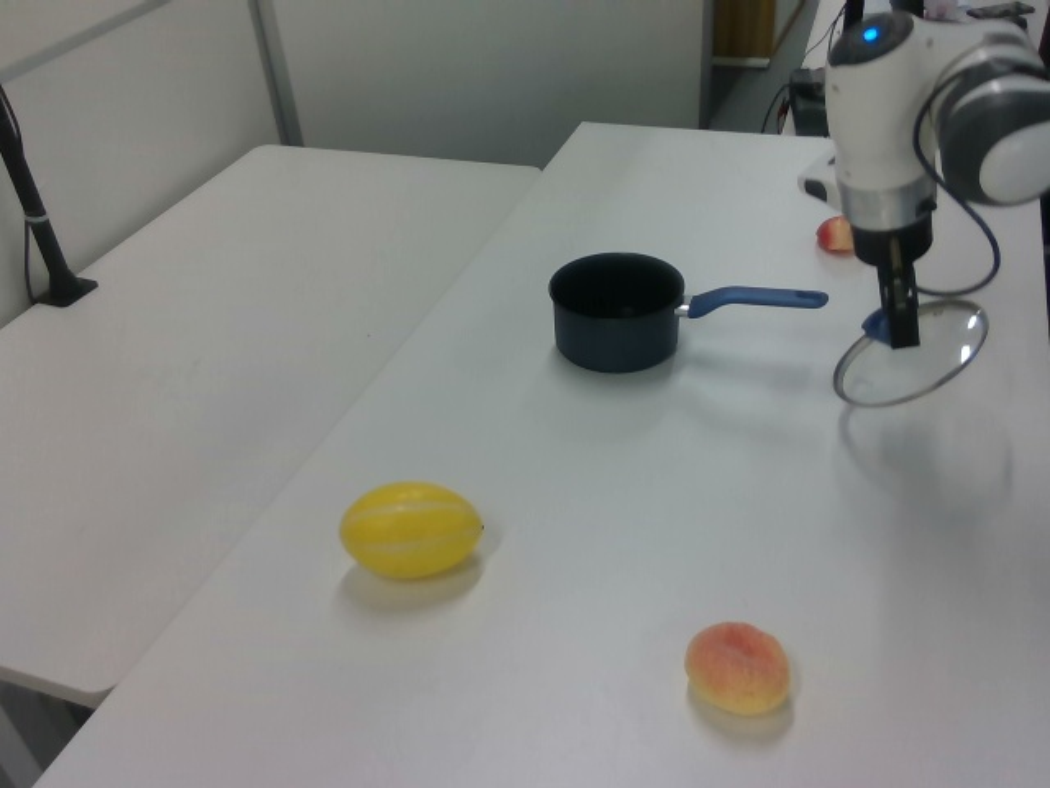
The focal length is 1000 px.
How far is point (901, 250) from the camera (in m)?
0.960
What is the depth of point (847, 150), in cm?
88.9
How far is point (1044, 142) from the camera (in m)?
0.763
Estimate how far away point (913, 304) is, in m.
0.971
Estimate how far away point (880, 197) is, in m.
0.909
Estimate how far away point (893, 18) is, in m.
0.837
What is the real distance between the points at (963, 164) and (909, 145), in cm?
8.5
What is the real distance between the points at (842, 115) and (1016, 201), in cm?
16.0
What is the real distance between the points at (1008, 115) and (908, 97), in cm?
9.5
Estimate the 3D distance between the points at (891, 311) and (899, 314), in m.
0.011
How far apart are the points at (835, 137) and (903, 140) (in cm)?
5.8
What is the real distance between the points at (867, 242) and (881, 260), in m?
0.024
